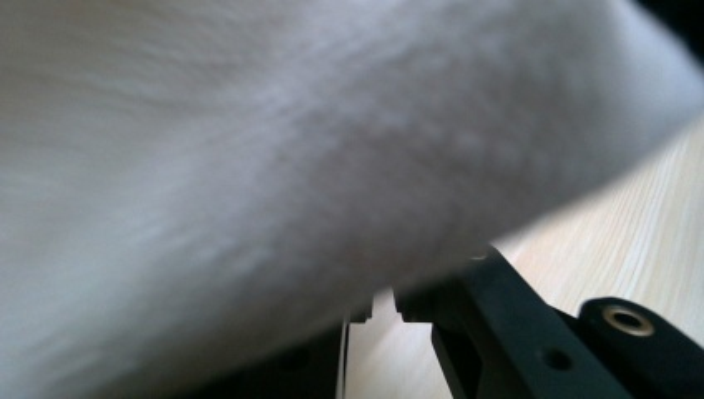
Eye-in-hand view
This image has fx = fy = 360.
Compute the depth of the spot at column 372, row 348 in camera coordinates. Answer: approx. 173 millimeters
Tell me how far into the scene the spot at column 615, row 278 sits, measured from the camera. Answer: approx. 198 millimeters
Depth reading at the spot at column 557, row 270? Answer: approx. 205 millimeters
What's the camera's distance to the spot at column 691, row 213? Answer: approx. 238 millimeters
Which would the camera see as farther away: the spot at column 477, row 291 or the spot at column 600, row 261? Answer: the spot at column 600, row 261
